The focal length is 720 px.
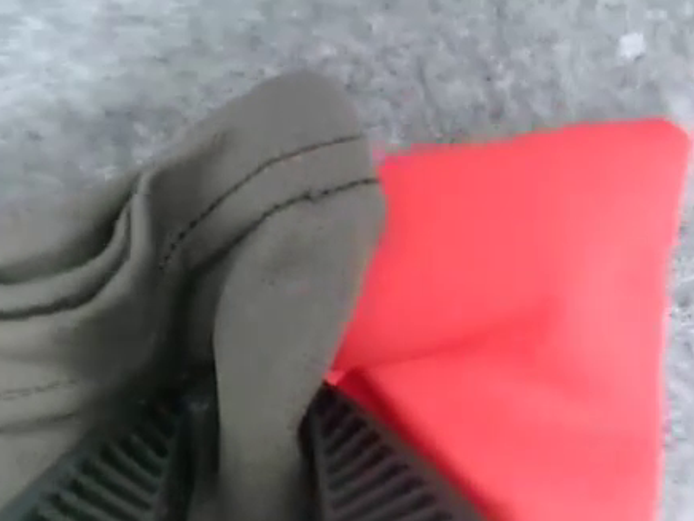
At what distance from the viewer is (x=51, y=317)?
4.90 inches

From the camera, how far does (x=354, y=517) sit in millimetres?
96

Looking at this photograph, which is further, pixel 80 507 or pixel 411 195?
pixel 411 195

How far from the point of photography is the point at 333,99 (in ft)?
0.413

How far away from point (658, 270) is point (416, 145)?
5.1 centimetres

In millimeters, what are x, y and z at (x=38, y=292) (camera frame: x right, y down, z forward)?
(-55, 6, 125)

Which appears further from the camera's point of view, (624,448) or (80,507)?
(624,448)

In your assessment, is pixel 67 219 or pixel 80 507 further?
pixel 67 219

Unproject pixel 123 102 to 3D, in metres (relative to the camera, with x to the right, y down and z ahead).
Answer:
(-0.044, -0.031, 0.138)

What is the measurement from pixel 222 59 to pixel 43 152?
0.128 ft

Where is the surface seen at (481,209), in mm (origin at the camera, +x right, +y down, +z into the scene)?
(24, -9, 132)

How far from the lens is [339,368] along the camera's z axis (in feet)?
0.436

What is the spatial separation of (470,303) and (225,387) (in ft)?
0.153

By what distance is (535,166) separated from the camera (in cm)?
13.4

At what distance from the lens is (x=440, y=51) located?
0.479 ft

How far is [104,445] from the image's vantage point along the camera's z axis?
0.104 metres

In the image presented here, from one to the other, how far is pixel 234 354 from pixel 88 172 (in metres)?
0.050

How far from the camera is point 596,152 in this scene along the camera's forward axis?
135 millimetres

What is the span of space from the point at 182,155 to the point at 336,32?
4.3 centimetres

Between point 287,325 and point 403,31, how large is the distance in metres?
0.065

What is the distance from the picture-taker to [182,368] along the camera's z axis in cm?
13.1
